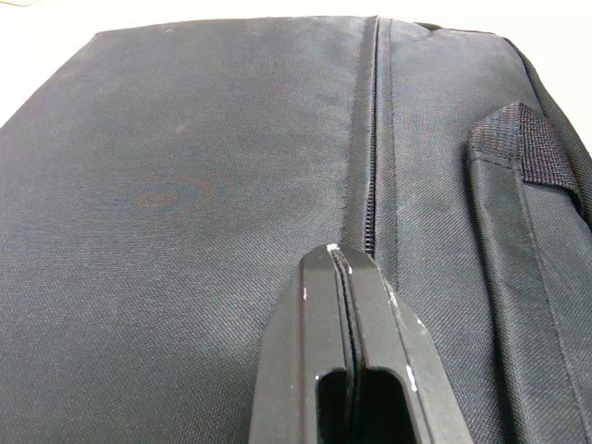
distance from camera to the surface at (117, 198)?
Answer:
~12.8 centimetres
distance from camera to the surface at (388, 299)?
Answer:
~6.6 centimetres
distance from camera to the surface at (17, 410)?
Answer:
~8.8 centimetres
distance from camera to the surface at (524, 429)?
Answer:
~7.6 centimetres
distance from camera to the surface at (94, 336)?
Answer:
~9.6 centimetres
distance from camera to the surface at (130, 139)?
Answer:
~15.1 centimetres
Tell me the distance between the surface at (94, 336) and the surface at (117, 198).
Answer:
~5.1 centimetres
How far off is the surface at (26, 402) from whoever took this picture?
Answer:
~8.9 centimetres
